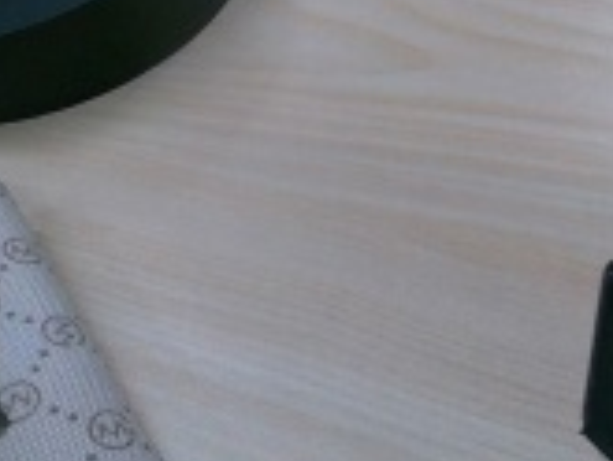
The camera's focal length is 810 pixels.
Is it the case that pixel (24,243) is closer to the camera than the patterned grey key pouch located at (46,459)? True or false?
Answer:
false
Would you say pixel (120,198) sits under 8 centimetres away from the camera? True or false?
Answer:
false
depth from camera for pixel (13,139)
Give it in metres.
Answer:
Looks like 0.216 metres.
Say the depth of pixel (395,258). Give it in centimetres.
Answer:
Roughly 18.3 centimetres from the viewpoint.
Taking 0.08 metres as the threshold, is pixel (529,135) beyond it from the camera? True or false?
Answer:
true
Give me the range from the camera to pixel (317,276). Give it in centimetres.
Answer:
18.2 centimetres, roughly.
